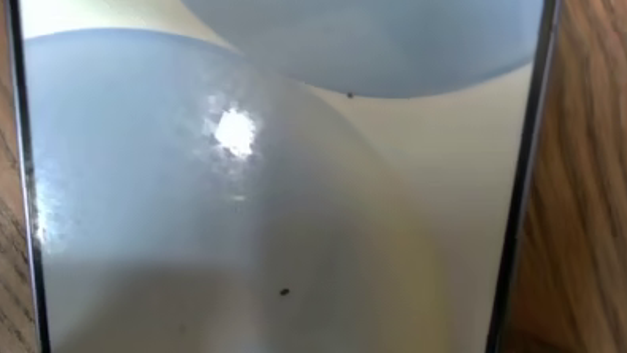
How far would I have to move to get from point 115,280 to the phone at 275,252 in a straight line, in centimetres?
Roughly 2.8 centimeters.

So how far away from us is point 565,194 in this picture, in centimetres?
Roughly 9.0 centimeters.

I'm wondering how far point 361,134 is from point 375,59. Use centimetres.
Roughly 1.2 centimeters.

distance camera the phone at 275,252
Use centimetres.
Roughly 8.5 centimeters.

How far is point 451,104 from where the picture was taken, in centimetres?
Roughly 8.4 centimeters.

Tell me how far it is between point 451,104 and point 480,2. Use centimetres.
Roughly 1.6 centimeters.

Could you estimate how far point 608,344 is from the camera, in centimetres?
Roughly 9.5 centimeters.

